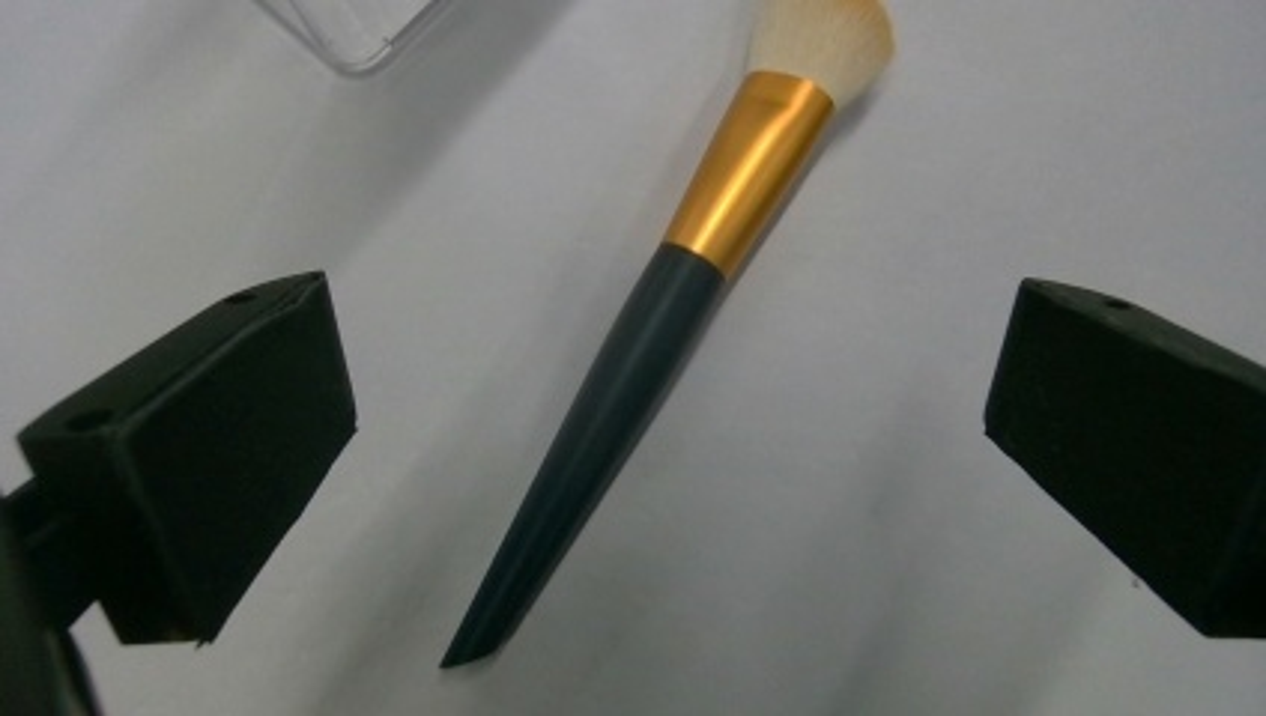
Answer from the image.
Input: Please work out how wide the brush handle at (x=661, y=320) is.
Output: approx. 0.014 m
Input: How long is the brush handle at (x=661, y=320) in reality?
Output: approx. 0.097 m
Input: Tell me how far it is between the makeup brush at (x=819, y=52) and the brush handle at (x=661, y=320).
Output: approx. 0.071 m
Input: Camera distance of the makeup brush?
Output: approx. 0.144 m
